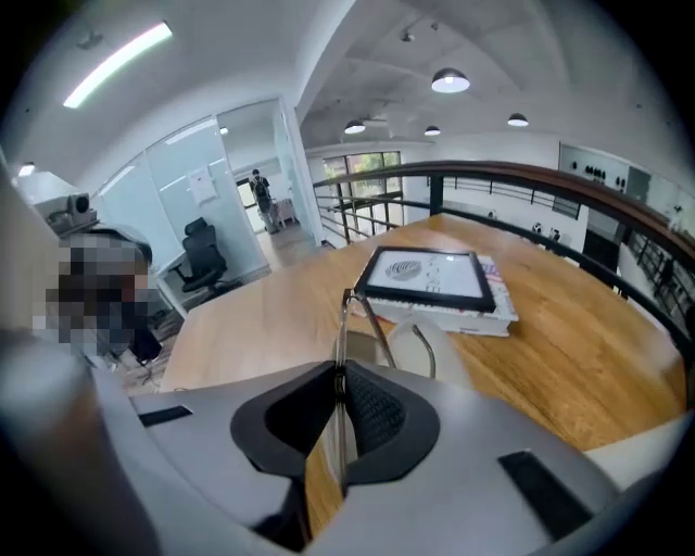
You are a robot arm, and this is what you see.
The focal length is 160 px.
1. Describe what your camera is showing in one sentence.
My gripper is holding a pair of thin-framed glasses over a wooden table in a bright office with glass partitions and a dark railing.
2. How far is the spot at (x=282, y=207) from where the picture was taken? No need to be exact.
12 feet
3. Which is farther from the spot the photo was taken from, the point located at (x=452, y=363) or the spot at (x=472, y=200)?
the spot at (x=472, y=200)
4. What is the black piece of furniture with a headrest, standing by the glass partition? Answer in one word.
Chair
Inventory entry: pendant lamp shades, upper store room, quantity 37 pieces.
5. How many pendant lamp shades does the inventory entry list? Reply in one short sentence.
The entry lists 37 pieces.
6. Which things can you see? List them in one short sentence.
I can see a wooden table, a pair of glasses, a black-framed item on a book, an office chair, a railing, hanging lamps and people in the background.
